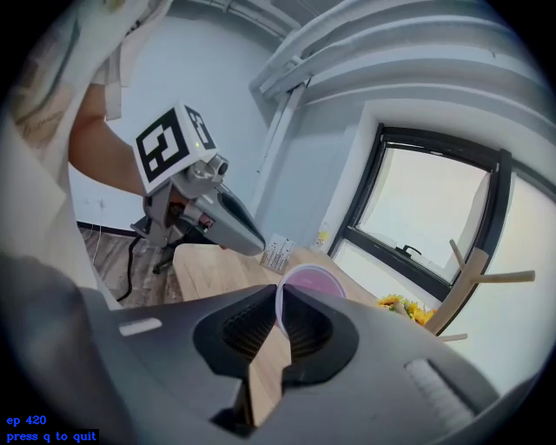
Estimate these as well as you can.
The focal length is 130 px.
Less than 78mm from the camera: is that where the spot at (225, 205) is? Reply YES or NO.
NO
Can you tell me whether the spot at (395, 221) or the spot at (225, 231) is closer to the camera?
the spot at (225, 231)
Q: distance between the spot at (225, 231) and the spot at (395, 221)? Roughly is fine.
1015mm
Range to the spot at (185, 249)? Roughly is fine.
409mm
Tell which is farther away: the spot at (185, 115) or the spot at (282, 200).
the spot at (282, 200)
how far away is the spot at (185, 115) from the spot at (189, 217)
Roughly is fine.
103mm
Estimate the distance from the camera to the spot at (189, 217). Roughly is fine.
127mm
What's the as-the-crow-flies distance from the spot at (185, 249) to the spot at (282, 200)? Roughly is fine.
913mm
